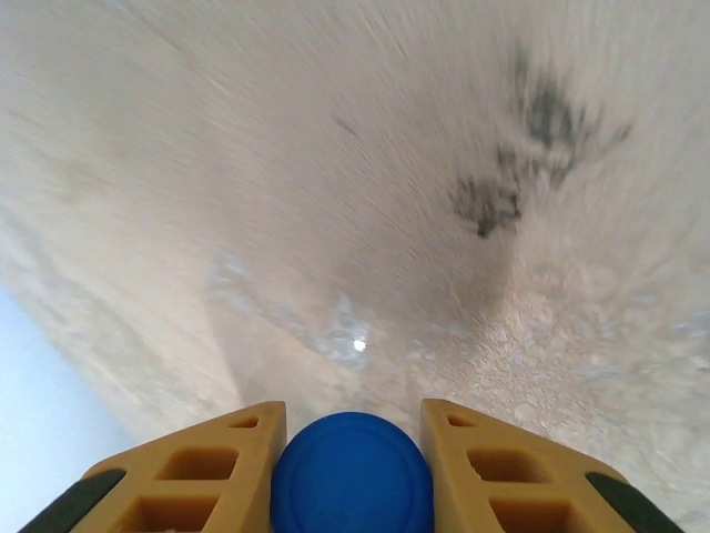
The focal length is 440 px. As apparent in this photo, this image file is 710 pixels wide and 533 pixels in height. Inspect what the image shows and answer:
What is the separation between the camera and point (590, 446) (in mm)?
105

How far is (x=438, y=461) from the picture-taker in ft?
0.221

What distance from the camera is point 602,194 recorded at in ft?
0.216

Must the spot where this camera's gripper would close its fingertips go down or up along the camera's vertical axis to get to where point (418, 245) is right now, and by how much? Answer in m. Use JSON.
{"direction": "up", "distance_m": 0.038}

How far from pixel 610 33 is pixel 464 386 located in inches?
3.31

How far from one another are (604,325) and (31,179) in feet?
0.584

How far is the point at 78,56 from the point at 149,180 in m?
0.032

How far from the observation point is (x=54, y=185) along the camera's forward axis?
0.147 m

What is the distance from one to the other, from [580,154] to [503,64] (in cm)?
1.7

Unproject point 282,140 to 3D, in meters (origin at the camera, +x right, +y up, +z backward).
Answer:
(-0.014, 0.025, -0.088)

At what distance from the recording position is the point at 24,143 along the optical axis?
137 millimetres

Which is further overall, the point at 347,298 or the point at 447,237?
the point at 347,298

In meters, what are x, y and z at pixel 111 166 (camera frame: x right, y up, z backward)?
(-0.068, 0.028, -0.122)

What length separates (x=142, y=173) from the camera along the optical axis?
0.118 metres

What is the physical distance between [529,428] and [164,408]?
0.226 metres

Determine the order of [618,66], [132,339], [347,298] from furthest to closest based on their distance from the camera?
[132,339], [347,298], [618,66]

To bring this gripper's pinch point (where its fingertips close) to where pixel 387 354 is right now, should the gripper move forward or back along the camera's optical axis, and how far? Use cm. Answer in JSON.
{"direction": "forward", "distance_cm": 2.5}

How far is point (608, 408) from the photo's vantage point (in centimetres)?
9.3

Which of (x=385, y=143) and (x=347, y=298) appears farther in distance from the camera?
(x=347, y=298)

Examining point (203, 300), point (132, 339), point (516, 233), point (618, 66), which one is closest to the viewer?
point (618, 66)

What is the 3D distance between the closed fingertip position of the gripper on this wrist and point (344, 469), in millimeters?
21

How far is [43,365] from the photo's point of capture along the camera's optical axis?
39.9cm

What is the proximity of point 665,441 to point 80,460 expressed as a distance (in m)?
0.546

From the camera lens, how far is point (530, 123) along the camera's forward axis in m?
0.064

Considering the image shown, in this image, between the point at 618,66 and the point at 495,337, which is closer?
the point at 618,66

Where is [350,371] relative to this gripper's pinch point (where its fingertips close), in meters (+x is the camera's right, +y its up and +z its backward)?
(-0.001, 0.001, -0.040)

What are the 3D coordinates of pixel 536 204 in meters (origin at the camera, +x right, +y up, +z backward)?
(0.030, 0.010, -0.072)
